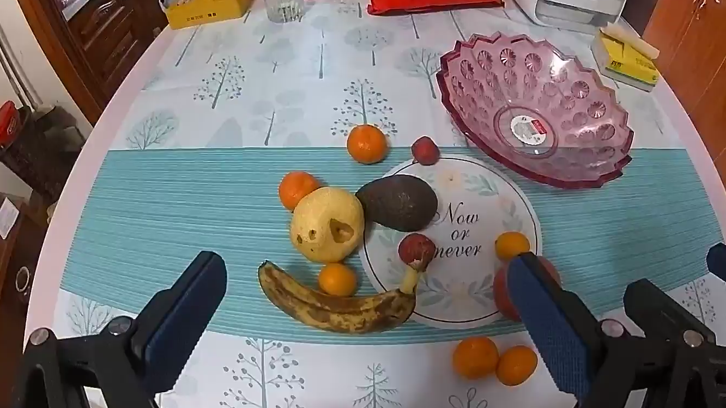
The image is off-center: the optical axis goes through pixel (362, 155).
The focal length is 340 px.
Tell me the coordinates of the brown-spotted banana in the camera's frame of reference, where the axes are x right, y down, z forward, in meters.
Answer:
0.010, 0.125, 0.254
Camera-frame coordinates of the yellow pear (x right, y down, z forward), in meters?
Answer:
-0.031, 0.060, 0.286
